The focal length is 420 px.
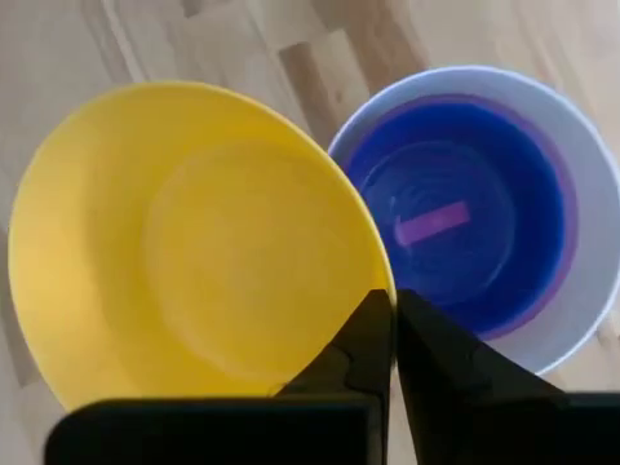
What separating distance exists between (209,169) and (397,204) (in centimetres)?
12.5

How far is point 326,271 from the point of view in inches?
5.39

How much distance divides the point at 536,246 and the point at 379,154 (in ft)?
0.317

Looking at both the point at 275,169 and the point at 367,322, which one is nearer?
the point at 367,322

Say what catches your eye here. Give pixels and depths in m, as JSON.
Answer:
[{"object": "blue bowl", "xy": [478, 206], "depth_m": 0.234}]

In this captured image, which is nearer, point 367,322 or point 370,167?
point 367,322

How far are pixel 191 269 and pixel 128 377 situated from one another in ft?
0.138

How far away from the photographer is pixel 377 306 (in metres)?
0.091

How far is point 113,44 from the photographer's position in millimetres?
272

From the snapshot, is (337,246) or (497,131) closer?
(337,246)

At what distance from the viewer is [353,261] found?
0.130m

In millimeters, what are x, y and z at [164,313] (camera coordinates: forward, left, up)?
(160, 53, -30)

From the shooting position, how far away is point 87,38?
273 millimetres

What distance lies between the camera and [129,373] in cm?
15.1

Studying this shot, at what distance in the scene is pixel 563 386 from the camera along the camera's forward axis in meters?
0.246

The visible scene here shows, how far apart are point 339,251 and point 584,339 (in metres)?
0.137

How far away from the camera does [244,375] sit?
0.504ft

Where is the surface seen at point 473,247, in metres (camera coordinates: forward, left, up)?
(0.233, -0.094, -0.009)
